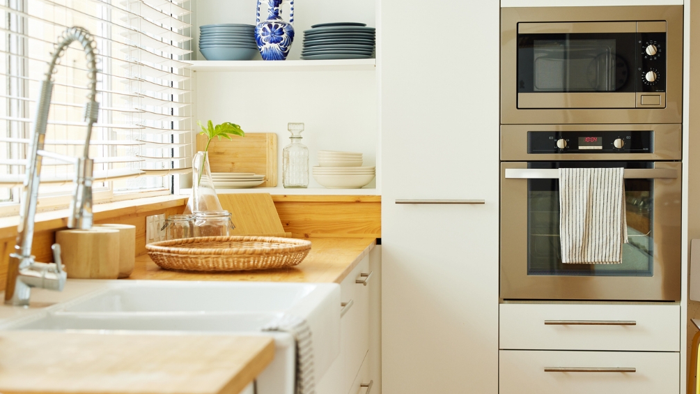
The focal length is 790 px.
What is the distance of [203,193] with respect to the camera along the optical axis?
2.37 m

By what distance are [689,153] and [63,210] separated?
2051mm

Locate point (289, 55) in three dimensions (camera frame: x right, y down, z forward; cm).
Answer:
(-24, -56, 311)

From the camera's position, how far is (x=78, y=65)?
2.21 m

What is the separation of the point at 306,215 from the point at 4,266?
1393 millimetres

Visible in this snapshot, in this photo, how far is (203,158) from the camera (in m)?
2.49

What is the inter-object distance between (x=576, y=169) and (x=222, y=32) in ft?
4.48

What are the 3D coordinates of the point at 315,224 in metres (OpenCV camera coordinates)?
(-0.12, 0.10, 2.77)

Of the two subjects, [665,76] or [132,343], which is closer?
[132,343]

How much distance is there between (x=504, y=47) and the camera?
257cm

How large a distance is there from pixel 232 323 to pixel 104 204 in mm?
1039

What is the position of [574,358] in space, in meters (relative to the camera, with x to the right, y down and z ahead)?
(0.73, 0.53, 2.59)

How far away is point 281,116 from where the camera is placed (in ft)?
10.3

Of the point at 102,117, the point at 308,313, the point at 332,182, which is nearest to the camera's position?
the point at 308,313

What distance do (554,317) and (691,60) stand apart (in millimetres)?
1073

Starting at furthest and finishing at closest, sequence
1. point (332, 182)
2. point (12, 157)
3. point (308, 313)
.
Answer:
point (332, 182), point (12, 157), point (308, 313)

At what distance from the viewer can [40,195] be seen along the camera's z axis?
191cm

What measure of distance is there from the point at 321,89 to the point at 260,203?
628mm

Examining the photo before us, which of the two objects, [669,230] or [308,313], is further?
[669,230]

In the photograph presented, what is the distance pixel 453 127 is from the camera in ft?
8.49

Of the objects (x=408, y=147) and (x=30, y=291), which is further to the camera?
(x=408, y=147)

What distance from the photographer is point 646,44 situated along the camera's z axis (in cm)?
256

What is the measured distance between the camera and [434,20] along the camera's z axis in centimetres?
258
